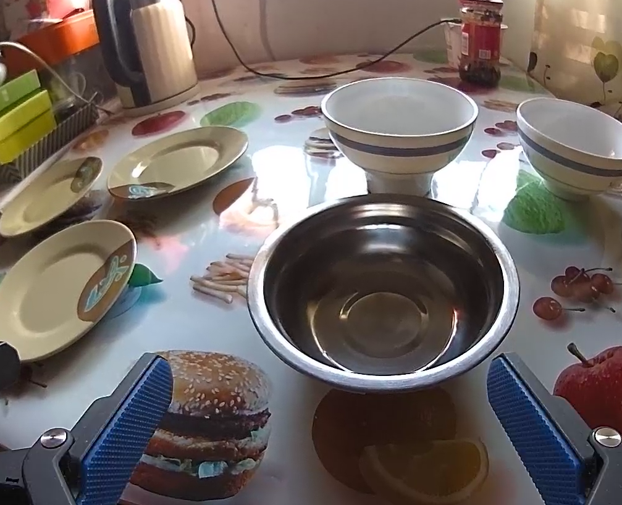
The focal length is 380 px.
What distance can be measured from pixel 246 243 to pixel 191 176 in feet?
0.39

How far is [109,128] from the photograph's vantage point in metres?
0.53

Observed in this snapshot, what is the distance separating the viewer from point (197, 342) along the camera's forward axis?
20.6 centimetres

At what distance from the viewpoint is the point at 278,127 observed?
420mm

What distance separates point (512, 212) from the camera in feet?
0.84

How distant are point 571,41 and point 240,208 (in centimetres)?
61.1

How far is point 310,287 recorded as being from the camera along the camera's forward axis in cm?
20.9

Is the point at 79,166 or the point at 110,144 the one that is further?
the point at 110,144

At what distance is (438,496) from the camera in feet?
0.41

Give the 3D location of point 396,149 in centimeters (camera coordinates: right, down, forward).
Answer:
(5.2, -6.2, 22.0)

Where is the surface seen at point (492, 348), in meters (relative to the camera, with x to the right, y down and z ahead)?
(0.071, 0.038, 0.134)

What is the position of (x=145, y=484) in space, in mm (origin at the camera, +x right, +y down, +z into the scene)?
(-79, 109, 142)

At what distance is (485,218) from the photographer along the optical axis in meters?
0.25

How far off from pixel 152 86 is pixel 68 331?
0.46m

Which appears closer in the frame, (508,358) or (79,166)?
(508,358)

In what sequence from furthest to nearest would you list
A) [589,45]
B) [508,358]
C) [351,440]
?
1. [589,45]
2. [351,440]
3. [508,358]

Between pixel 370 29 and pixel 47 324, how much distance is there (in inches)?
28.37

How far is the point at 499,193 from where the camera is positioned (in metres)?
0.28

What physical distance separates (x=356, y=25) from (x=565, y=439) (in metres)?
0.77

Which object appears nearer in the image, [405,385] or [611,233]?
[405,385]

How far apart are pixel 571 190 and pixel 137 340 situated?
321mm

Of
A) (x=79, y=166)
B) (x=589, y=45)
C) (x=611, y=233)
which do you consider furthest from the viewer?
(x=589, y=45)

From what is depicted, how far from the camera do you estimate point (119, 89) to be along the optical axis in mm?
544
